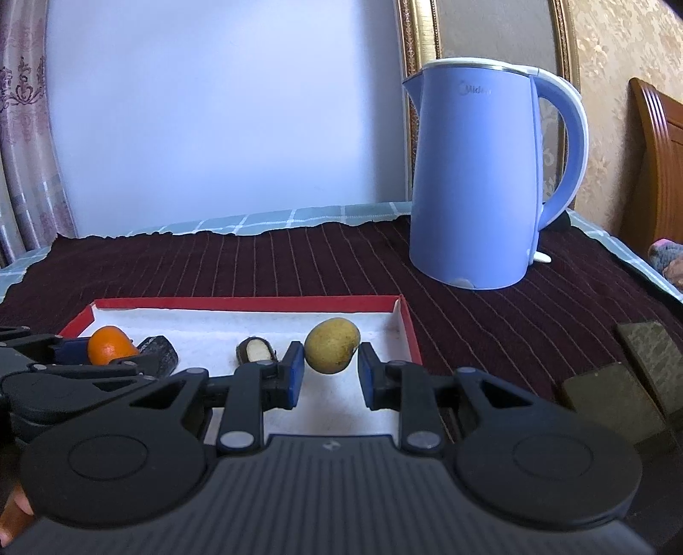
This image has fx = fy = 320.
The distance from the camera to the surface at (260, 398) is 74mm.
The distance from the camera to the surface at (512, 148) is 249mm.
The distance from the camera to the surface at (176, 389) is 79mm.
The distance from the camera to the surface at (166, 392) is 76mm.
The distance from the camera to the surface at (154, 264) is 417mm.
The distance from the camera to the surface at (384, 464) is 50mm.
